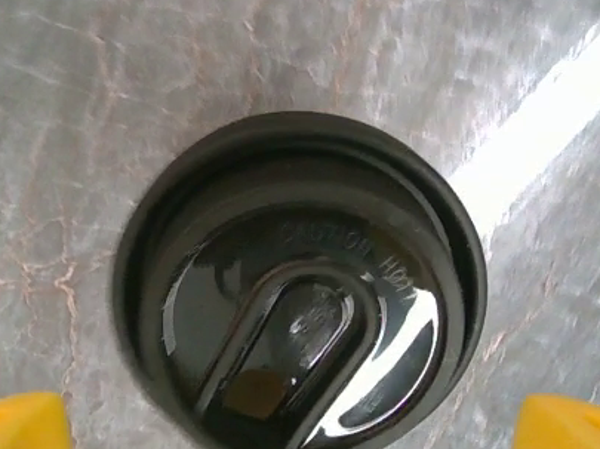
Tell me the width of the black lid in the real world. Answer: ~8.0 centimeters
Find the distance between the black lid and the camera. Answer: ~12.4 centimeters
